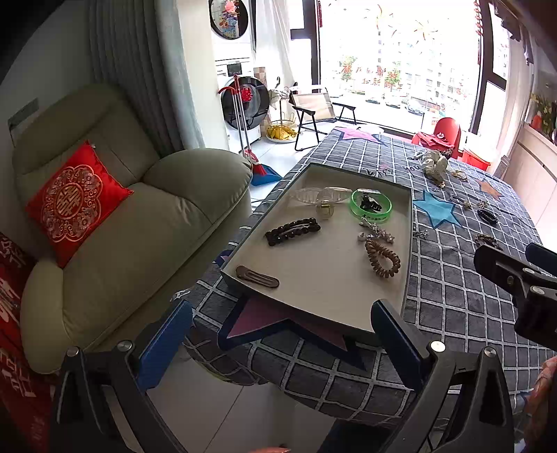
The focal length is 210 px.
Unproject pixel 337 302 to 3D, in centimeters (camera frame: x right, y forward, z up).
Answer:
(6.7, 23.9, -7.5)

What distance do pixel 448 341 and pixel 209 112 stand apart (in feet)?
4.163

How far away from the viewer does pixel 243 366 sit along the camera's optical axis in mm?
205

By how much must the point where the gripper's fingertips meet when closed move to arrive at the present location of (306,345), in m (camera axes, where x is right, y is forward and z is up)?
(0.027, 0.075, -0.077)

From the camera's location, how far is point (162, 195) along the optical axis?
0.582m

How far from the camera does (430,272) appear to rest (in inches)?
9.96

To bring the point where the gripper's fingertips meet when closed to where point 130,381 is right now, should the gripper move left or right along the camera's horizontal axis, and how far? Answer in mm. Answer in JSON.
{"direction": "left", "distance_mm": 48}

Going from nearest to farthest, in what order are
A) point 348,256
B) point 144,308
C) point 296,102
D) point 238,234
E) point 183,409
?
point 348,256, point 238,234, point 144,308, point 183,409, point 296,102

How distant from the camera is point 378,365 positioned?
0.179 m

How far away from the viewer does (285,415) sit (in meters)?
0.539

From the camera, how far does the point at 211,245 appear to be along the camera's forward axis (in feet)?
1.953

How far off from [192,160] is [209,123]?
0.510 metres

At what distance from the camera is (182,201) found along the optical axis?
54.3 cm

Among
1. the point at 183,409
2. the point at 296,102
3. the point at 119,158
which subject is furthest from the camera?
the point at 296,102

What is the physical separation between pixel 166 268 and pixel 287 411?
0.595 meters

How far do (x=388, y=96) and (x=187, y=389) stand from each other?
8.685 ft

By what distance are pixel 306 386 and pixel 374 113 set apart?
7.820 feet

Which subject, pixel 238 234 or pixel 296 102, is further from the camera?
pixel 296 102

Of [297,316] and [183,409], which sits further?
[183,409]

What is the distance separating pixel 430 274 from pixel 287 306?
0.212 meters

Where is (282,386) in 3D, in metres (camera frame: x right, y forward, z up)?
(0.002, 0.182, -0.150)

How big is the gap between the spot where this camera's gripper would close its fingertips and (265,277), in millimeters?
139

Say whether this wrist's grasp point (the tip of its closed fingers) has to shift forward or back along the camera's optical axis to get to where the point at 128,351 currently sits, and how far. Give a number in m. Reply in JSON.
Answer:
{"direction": "back", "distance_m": 0.072}

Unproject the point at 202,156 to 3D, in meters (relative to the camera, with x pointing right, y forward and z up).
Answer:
(-0.261, 0.650, 0.274)

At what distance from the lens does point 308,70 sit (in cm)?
168.9

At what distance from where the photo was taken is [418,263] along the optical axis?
0.872 ft

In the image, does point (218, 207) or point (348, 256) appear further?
point (218, 207)
